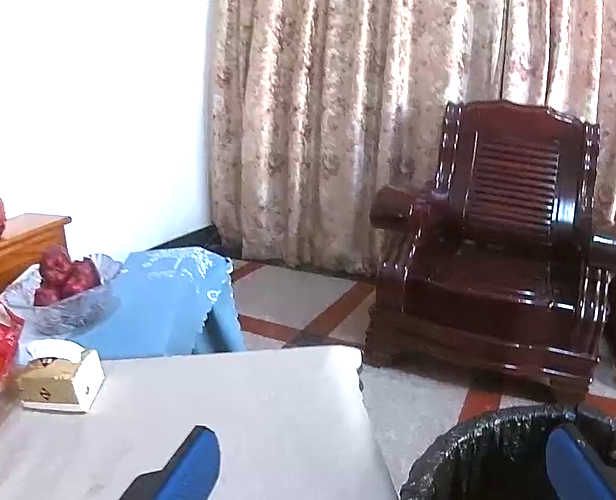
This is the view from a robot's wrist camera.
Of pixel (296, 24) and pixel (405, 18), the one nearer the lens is pixel (405, 18).
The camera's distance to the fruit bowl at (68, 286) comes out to 2ft.
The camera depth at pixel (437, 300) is 4ft.
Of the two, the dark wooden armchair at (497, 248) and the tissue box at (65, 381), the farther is the dark wooden armchair.
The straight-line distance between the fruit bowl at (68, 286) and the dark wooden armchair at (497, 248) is 5ft.
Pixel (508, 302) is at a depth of 4ft.
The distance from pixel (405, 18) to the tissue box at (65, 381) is 7ft.
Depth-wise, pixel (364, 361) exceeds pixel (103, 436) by 3ft.
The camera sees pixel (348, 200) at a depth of 7ft.
